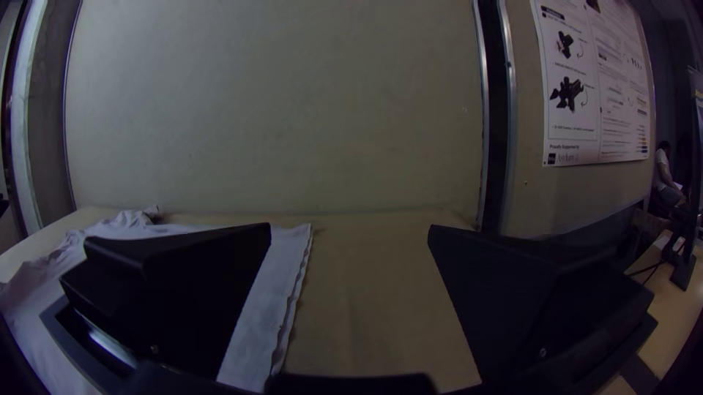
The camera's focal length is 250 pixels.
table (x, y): (381, 307)
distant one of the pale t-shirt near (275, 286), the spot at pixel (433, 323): the pale t-shirt near (275, 286)
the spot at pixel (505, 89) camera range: 542 mm
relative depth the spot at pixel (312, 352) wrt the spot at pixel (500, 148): -376 mm
